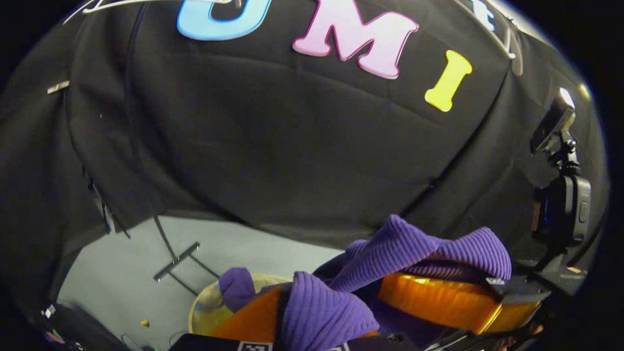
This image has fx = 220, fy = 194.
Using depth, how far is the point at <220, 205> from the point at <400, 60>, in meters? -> 1.072
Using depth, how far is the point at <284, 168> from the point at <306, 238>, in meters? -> 0.502
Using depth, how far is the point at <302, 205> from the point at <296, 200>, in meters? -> 0.045
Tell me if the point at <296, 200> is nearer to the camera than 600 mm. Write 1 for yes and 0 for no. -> 0
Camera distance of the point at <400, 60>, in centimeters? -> 55.1
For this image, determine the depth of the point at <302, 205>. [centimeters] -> 100.5
